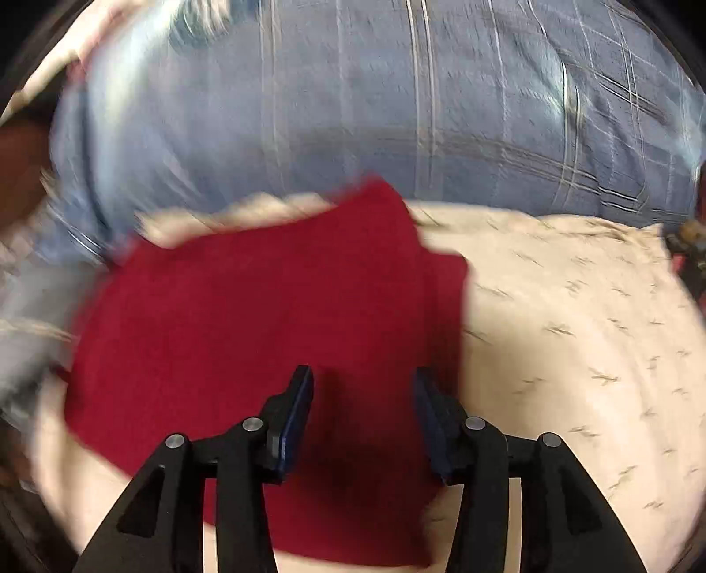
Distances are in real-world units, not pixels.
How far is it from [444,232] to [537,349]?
0.128m

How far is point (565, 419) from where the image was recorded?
110mm

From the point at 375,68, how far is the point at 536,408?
0.281 m

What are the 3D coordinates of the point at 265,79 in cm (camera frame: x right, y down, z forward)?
(-8.9, -21.5, 18.8)

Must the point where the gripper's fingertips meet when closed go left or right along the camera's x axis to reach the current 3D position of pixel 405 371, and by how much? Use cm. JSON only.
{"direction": "right", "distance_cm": 2.4}

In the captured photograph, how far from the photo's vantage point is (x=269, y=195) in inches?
10.20

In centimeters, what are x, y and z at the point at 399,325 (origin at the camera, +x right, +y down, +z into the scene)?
(2.4, 1.5, 15.1)

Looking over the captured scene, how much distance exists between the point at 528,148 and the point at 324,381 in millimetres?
250

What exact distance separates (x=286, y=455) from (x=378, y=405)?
6.8 centimetres

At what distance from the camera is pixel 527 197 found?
0.208m

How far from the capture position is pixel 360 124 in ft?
0.671

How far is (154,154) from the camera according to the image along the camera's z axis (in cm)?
23.7

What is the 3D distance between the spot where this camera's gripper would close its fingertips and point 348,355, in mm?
17

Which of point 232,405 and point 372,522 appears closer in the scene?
point 372,522

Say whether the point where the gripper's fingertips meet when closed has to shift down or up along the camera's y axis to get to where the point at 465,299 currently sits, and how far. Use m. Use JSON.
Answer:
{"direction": "up", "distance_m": 0.037}

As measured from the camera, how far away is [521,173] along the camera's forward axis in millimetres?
195

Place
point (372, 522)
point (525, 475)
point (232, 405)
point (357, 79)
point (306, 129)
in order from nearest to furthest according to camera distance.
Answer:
1. point (525, 475)
2. point (372, 522)
3. point (232, 405)
4. point (357, 79)
5. point (306, 129)

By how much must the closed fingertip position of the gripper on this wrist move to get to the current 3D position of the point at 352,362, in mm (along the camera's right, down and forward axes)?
(-3, -3, 12)

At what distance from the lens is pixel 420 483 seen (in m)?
0.106

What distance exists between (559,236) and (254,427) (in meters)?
0.287

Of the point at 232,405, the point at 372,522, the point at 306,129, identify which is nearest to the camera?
the point at 372,522

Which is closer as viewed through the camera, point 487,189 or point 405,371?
point 405,371

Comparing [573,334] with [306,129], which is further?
[306,129]

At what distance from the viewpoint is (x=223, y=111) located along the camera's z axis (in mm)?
208

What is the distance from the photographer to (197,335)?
164 mm

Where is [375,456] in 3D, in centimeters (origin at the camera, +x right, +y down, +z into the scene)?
(0.9, 7.6, 11.5)

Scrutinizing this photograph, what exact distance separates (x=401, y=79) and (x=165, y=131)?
27.7cm
